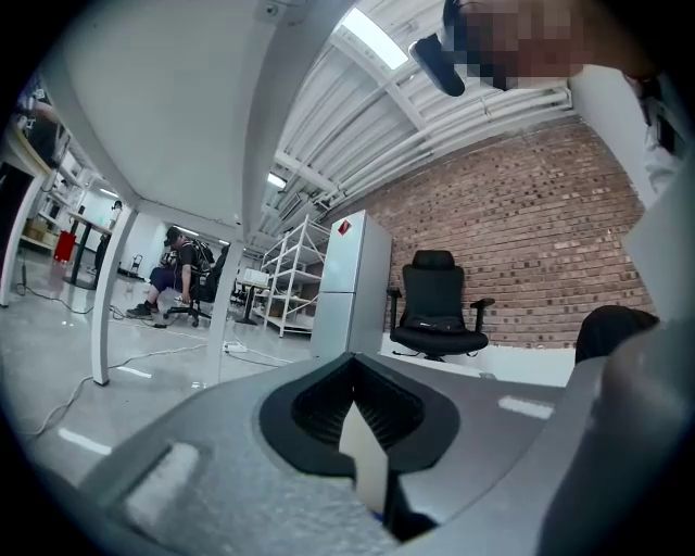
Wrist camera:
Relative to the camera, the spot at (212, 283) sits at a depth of 5.3 ft.
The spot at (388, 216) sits 7.0 ft from the camera.
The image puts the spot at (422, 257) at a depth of 4.4 ft.
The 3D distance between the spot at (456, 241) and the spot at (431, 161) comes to 4.2 ft.
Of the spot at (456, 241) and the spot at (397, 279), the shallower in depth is the spot at (456, 241).
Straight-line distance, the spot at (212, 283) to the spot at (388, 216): 7.9 ft.
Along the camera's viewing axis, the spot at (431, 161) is 6.0 ft out.
